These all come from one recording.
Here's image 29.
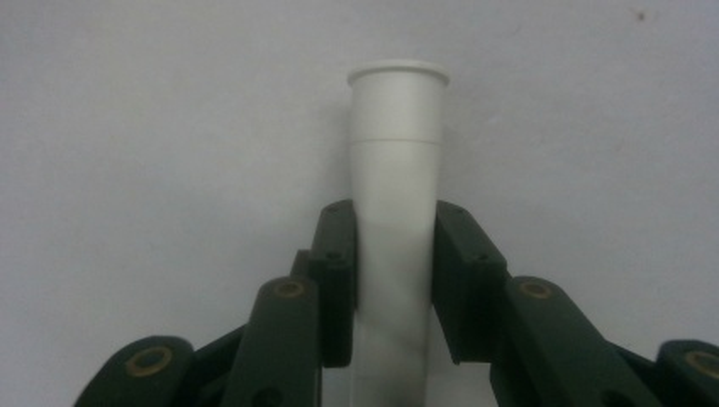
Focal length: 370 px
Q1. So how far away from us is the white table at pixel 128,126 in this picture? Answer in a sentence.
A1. The estimated depth of the white table at pixel 128,126 from the camera is 0.119 m.

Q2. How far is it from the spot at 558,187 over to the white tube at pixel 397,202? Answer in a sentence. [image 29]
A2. The distance of the spot at 558,187 from the white tube at pixel 397,202 is about 0.073 m.

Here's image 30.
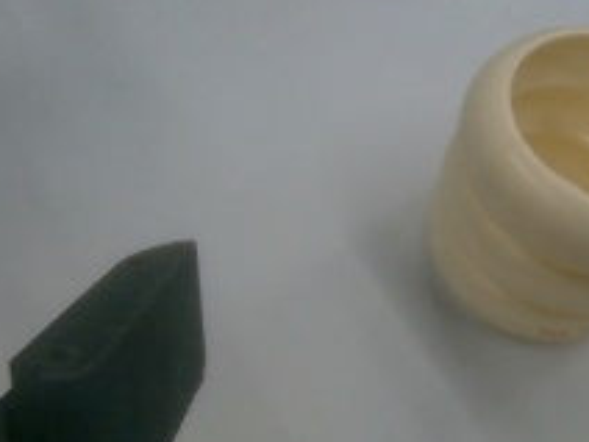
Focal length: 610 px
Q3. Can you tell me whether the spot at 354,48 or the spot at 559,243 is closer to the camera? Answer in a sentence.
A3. Looking at the spot at 354,48 and the spot at 559,243, what sits nearer the lens is the spot at 559,243.

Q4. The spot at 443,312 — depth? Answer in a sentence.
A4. From the viewpoint of this photo, the spot at 443,312 is 0.273 m away.

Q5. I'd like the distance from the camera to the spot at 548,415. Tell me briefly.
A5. The spot at 548,415 is at a depth of 0.249 m.

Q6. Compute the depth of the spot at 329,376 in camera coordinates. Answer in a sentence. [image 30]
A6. The camera sees the spot at 329,376 at a depth of 0.259 m.

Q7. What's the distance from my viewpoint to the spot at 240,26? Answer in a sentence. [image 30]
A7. Measured from the camera, the spot at 240,26 is 0.366 m away.

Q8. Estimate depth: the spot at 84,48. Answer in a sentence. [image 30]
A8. Along the camera's viewing axis, the spot at 84,48 is 0.354 m out.

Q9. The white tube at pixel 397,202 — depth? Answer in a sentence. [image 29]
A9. The estimated depth of the white tube at pixel 397,202 from the camera is 0.076 m.

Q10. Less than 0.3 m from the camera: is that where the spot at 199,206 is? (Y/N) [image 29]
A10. Y

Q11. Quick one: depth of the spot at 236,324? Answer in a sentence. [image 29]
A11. Along the camera's viewing axis, the spot at 236,324 is 0.119 m out.

